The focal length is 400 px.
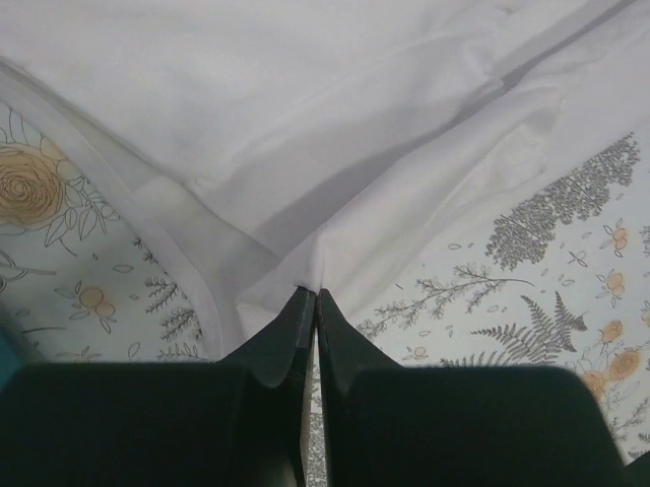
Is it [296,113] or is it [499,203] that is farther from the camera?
[499,203]

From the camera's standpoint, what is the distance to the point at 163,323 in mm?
228

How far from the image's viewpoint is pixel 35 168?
0.191m

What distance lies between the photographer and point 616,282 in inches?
11.40

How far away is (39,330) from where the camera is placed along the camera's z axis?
21.5 cm

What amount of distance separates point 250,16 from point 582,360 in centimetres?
33.3

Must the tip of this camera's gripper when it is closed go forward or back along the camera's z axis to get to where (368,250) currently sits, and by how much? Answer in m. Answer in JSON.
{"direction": "forward", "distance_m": 0.054}

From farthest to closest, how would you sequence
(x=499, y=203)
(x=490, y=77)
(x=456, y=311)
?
(x=456, y=311)
(x=499, y=203)
(x=490, y=77)

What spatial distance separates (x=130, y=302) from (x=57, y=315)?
38mm

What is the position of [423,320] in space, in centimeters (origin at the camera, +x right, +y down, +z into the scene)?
(7.0, 4.8, 26.4)

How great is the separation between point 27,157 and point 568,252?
326 mm

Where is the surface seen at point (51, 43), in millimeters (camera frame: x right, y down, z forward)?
(-119, -91, 176)

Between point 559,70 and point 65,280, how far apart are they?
0.290 metres

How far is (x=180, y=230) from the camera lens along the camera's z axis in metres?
0.214

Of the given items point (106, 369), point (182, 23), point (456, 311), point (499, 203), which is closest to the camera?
point (106, 369)

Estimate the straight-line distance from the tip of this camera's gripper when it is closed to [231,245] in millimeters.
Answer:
88

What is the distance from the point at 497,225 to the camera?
253 mm

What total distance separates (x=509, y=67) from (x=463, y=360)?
7.54 inches

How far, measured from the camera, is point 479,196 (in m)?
0.233

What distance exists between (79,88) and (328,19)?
0.404 feet

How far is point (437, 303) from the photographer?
0.862 feet

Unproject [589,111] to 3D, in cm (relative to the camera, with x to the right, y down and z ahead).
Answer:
(16.1, -8.1, 23.3)

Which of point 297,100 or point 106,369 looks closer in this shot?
point 106,369

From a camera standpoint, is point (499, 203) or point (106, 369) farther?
point (499, 203)

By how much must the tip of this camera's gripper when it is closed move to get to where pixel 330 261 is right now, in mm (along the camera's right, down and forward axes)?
(8, -11, 45)

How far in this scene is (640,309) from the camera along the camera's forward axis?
0.303 m

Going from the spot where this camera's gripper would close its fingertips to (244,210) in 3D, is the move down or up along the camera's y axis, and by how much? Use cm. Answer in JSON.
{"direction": "up", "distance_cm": 3.8}
